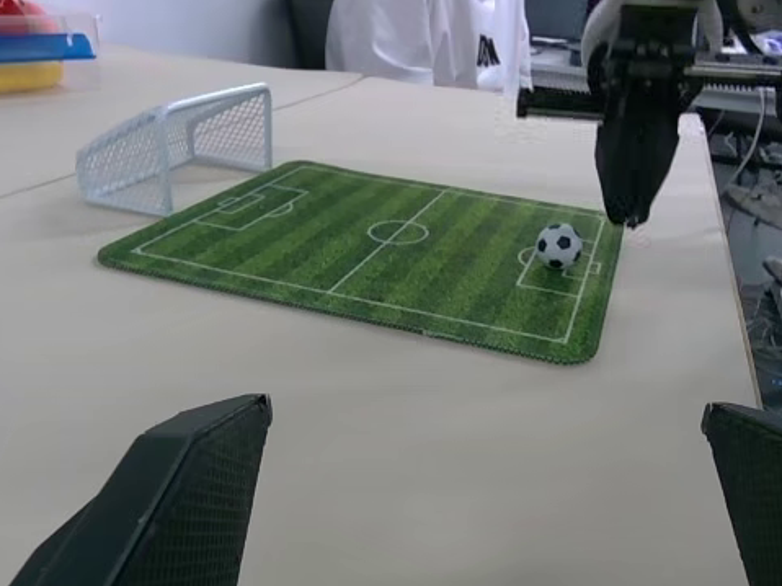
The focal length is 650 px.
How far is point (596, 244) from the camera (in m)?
0.35
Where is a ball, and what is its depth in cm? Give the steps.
Position in the image: (560, 247)
Edges: (542, 230), (573, 262)
Span in the image = sqrt((573 - 542)^2 + (262 - 230)^2) = 45 px
Physical span: about 2.1 cm
Distance = focal length * physical span / span in the image = 650 * 2.1 / 45 = 30.3 cm
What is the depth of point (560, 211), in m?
0.39
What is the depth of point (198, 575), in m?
0.07
